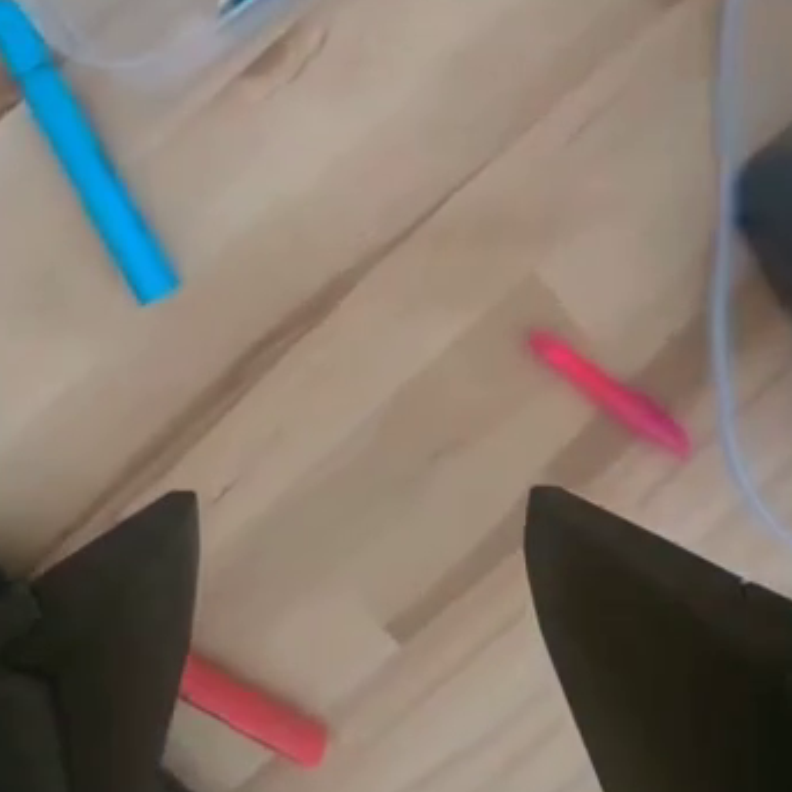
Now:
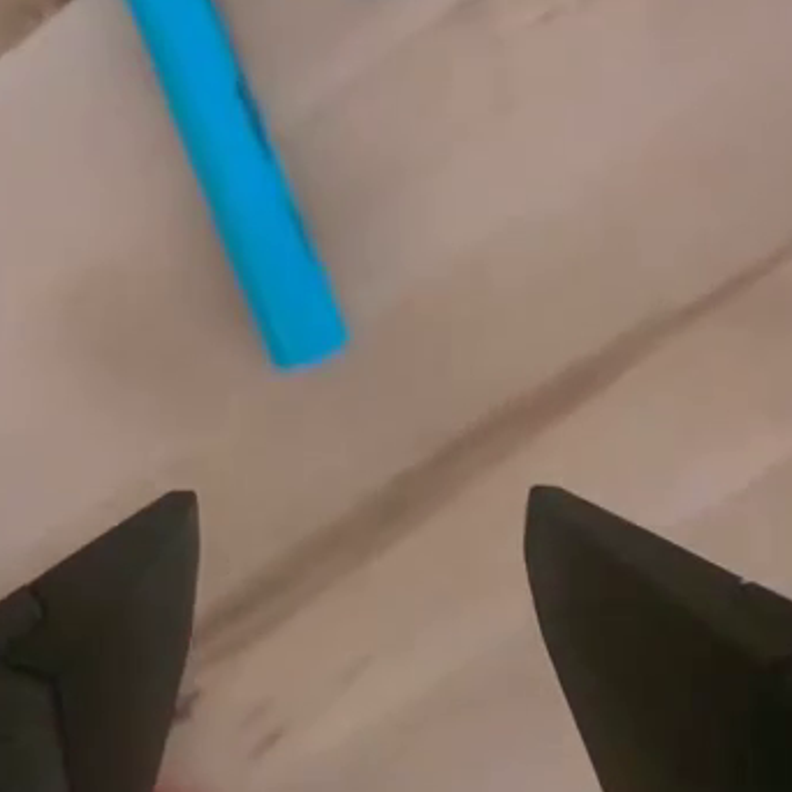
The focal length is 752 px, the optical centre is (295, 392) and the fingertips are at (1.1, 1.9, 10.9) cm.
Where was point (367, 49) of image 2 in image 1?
[171, 122]
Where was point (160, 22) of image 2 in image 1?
[52, 123]
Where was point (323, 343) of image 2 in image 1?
[163, 285]
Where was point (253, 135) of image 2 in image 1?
[108, 176]
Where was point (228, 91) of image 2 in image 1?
[91, 155]
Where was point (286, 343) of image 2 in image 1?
[143, 290]
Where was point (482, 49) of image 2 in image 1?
[240, 114]
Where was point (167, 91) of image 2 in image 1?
[59, 158]
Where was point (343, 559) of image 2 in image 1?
[208, 418]
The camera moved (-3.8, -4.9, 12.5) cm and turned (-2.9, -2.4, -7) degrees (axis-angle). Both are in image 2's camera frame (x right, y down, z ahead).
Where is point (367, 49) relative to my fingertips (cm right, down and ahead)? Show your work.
Match in image 1: (171, 122)
Lens distortion: small
Without the rotation = (171, 122) rotated by (2.9, 2.4, 7) degrees = (237, 68)
Parallax in x = 237 - 367 = -130 px
Pixels from centre = 237 - 295 = -58 px
Depth = (focal length × move right - pixels from centre × move ahead) / parallax = (752 × (-3.8) - (-58) × 12.5) / (-130) = (-2857.6 - (-725)) / (-130) = -2132.6 / (-130) = 16.4 cm
Right of the camera = (x - centre x) × depth / focal length = (367 - 295) × 16.4 / 752 = 1.6 cm
Down from the camera = (y - centre y) × depth / focal length = (49 - 392) × 16.4 / 752 = -7.5 cm
From the fingertips = (right, down, depth) - fingertips = (1.6, -7.5, 16.4) - (1.1, 1.9, 10.9) = (0.5, -9.4, 5.5) cm
Between the fingers? no
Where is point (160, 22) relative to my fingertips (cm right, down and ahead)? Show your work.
Match in image 1: (52, 123)
Lens distortion: too large to triangulate
Estimated depth ≈ 14.6 cm
Right of the camera = (x - centre x) × depth / focal length = (160 - 295) × 14.6 / 752 = -2.6 cm
Down from the camera = (y - centre y) × depth / focal length = (22 - 392) × 14.6 / 752 = -7.2 cm
From the fingertips = (right, down, depth) - fingertips = (-2.6, -7.2, 14.6) - (1.1, 1.9, 10.9) = (-3.7, -9.1, 3.7) cm
Between the fingers? no
